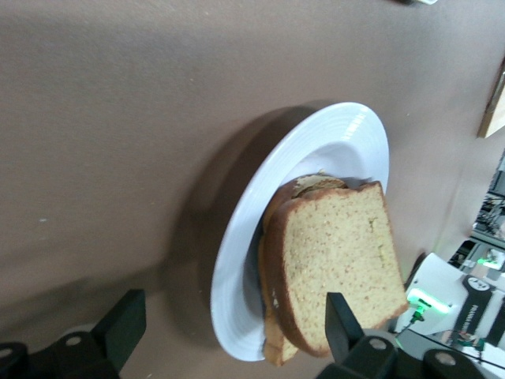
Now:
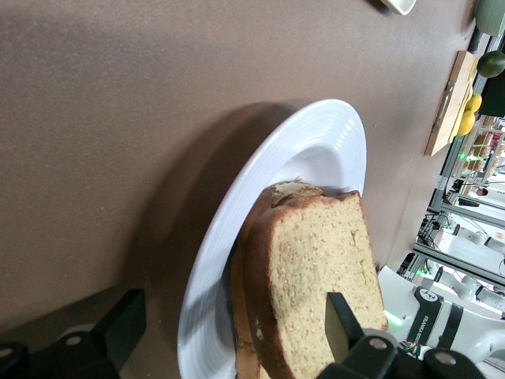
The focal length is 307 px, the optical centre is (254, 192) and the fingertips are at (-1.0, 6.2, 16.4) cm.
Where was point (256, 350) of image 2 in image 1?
[275, 317]
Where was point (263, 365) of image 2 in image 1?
[281, 329]
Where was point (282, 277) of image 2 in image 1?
[294, 258]
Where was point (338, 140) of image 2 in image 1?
[356, 136]
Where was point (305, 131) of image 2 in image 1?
[320, 131]
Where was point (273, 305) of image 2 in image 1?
[286, 280]
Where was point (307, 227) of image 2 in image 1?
[320, 216]
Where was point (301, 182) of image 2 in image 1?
[322, 175]
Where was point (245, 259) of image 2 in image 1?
[265, 241]
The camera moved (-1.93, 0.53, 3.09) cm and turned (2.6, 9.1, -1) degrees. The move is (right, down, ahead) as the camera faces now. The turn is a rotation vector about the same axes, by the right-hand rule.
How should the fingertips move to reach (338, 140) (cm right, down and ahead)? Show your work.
Match in image 1: (356, 136)
Lens distortion: small
Without the rotation = (356, 136) rotated by (-2.6, -9.1, 1) degrees = (304, 153)
Shift in x = 304 - 338 = -34 px
Pixels from centre = 304 - 254 = 50 px
Depth = (focal length * move right - pixels from centre * move ahead) / shift = (307 * (-1.93) - 50 * 3.09) / (-34) = (-592.51 - 154.5) / (-34) = -747.01 / (-34) = 22.0 cm
Right of the camera = (x - centre x) * depth / focal length = (338 - 254) * 22.0 / 307 = 6.0 cm
Down from the camera = (y - centre y) * depth / focal length = (140 - 192) * 22.0 / 307 = -3.7 cm
From the fingertips = (right, down, depth) - fingertips = (6.0, -3.7, 22.0) - (-1.0, 6.2, 16.4) = (7.0, -9.9, 5.6) cm
Between the fingers? no
